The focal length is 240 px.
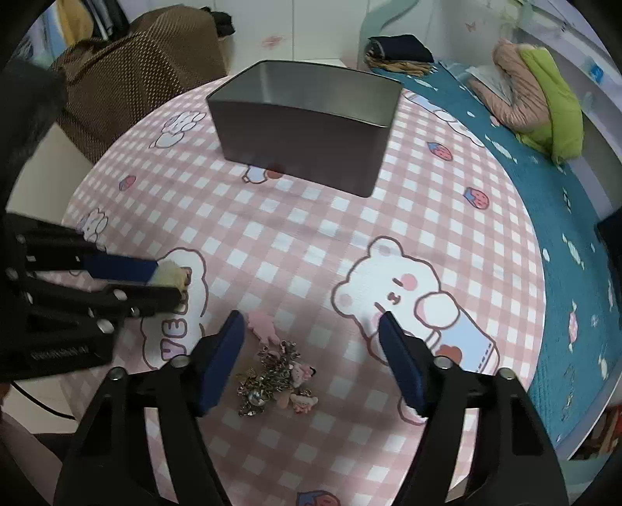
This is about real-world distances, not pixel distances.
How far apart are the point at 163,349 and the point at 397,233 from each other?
185 millimetres

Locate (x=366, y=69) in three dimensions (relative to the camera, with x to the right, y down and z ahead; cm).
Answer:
(30.1, -97.5, 98.0)

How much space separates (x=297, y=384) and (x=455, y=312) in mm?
114

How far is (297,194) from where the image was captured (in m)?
0.185

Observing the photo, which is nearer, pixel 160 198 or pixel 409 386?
pixel 409 386

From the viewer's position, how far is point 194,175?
19.8 cm

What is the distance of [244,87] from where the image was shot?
0.182 meters

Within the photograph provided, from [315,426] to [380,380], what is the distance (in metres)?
0.047

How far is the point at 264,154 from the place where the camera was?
0.182 metres

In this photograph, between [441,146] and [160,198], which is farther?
[441,146]

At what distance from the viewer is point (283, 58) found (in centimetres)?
100.3

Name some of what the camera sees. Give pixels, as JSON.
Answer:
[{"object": "brown dotted chair", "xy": [128, 70]}]

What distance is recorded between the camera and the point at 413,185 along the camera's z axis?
0.190 metres

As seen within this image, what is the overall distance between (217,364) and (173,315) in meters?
0.087

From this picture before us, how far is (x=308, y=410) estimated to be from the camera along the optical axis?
0.387 feet

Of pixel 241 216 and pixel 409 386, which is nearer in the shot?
pixel 409 386

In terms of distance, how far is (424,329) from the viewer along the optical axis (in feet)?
0.450

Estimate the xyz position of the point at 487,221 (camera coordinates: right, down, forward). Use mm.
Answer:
(161, -29, 174)
